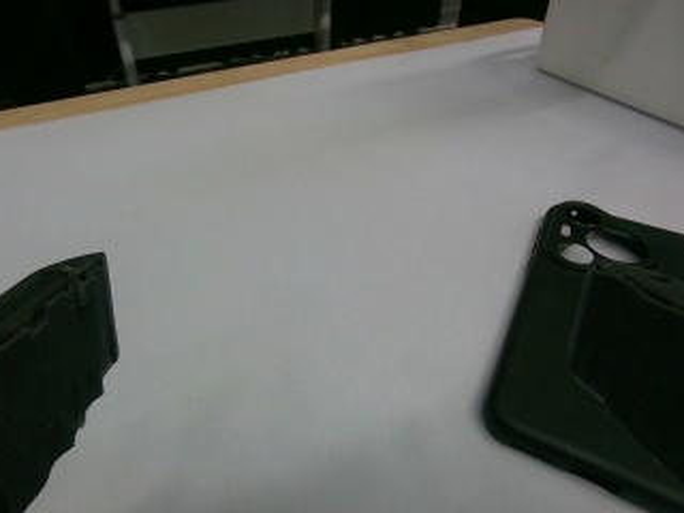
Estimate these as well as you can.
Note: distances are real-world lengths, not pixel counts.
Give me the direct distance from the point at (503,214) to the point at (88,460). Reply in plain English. Around 24.8 cm.
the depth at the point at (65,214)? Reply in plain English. Roughly 26.7 cm from the viewpoint.
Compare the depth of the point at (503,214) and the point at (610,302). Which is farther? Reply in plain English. The point at (503,214) is deeper.
